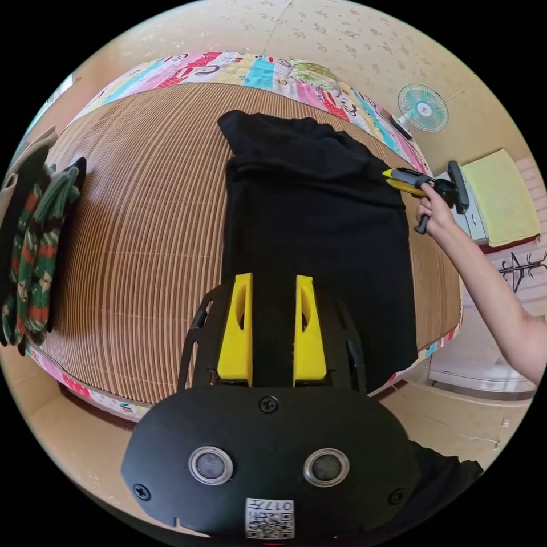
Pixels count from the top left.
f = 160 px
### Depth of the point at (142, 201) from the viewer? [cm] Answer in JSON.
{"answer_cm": 22.5}

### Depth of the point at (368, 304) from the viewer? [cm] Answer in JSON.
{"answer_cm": 32.3}

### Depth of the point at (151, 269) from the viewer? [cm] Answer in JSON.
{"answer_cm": 22.2}

